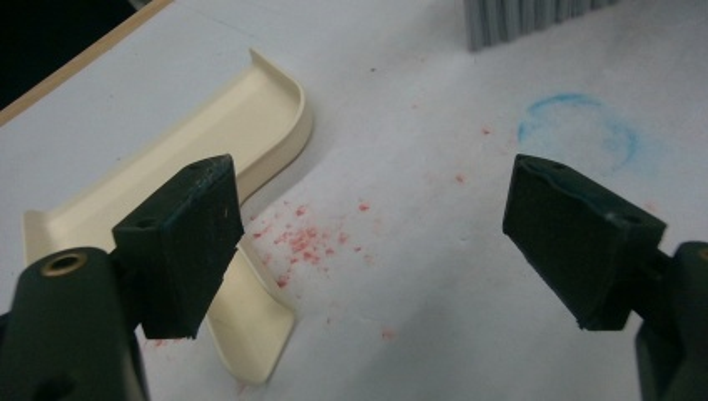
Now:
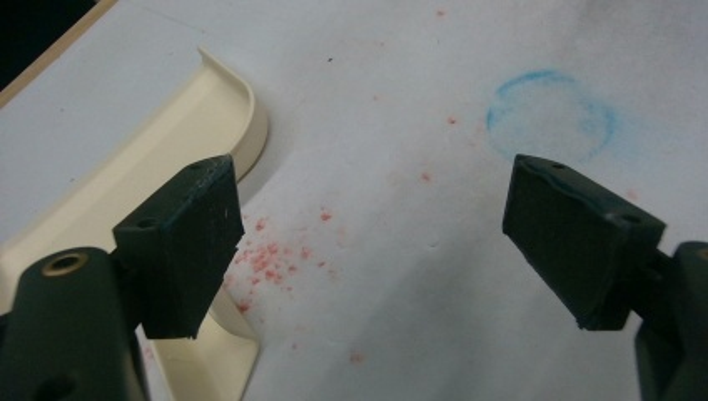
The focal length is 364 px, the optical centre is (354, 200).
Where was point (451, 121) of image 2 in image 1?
[485, 131]
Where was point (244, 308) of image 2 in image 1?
[282, 283]
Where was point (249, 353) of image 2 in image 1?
[286, 324]
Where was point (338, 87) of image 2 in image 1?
[379, 94]
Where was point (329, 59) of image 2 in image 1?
[372, 69]
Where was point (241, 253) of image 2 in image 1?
[280, 235]
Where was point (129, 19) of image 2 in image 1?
[181, 19]
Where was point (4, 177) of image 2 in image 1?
[53, 153]
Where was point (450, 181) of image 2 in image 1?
[482, 184]
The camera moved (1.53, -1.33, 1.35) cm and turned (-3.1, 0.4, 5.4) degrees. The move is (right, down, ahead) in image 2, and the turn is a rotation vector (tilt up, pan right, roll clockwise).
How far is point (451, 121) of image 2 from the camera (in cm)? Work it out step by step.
Same point in image 1: (485, 131)
Lens distortion: small
Corrected for the turn = (485, 131) rotated by (3.1, -0.4, -5.4) degrees = (476, 98)
Shift in x = 476 - 451 = 25 px
Pixels from centre = 476 - 354 = 122 px
Depth = (focal length * move right - pixels from centre * move ahead) / shift = (364 * 1.53 - 122 * 1.35) / 25 = (556.92 - 164.7) / 25 = 392.22 / 25 = 15.7 cm
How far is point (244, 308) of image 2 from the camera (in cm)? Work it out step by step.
Same point in image 1: (282, 283)
Lens distortion: small
Corrected for the turn = (282, 283) rotated by (3.1, -0.4, -5.4) degrees = (287, 269)
Shift in x = 287 - 244 = 43 px
Pixels from centre = 287 - 354 = -67 px
Depth = (focal length * move right - pixels from centre * move ahead) / shift = (364 * 1.53 - (-67) * 1.35) / 43 = (556.92 - (-90.45)) / 43 = 647.37 / 43 = 15.1 cm
